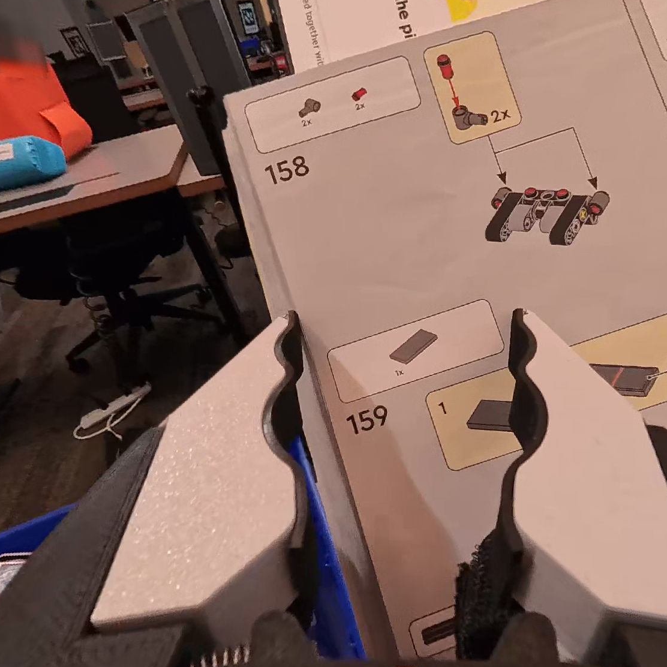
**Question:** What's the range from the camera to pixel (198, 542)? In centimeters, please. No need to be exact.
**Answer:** About 7 cm.

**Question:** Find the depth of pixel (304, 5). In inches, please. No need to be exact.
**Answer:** About 7 in.

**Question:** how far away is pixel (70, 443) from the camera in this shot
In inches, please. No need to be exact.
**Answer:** About 73 in.

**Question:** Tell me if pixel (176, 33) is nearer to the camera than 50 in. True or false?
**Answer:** True.

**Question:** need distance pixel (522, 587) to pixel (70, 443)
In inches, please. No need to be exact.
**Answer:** About 80 in.

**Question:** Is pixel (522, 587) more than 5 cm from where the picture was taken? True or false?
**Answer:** True.

